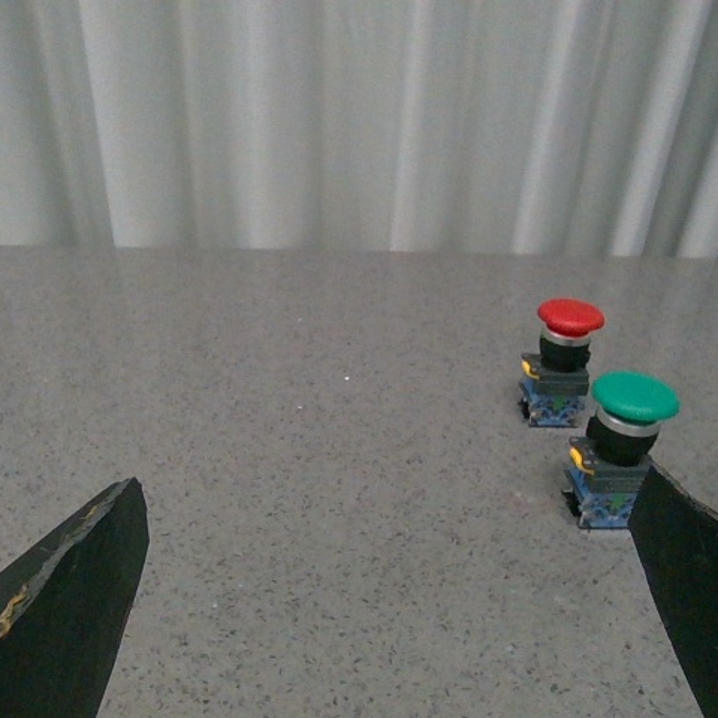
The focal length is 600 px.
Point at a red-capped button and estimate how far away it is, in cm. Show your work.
Location: (570, 317)
Endpoints: (540, 317), (603, 317)
Apparent span = 603 − 540 = 63 px
True span ≈ 3.6 cm
Distance from the camera = focal length × true span ÷ apparent span = 600 × 3.6 ÷ 63 = 34.3 cm
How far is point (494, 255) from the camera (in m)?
0.66
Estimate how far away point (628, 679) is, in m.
0.23
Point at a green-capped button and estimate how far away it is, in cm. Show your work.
Location: (633, 397)
Endpoints: (594, 397), (676, 397)
Apparent span = 676 − 594 = 82 px
True span ≈ 3.6 cm
Distance from the camera = focal length × true span ÷ apparent span = 600 × 3.6 ÷ 82 = 26.3 cm
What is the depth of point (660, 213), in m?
0.68
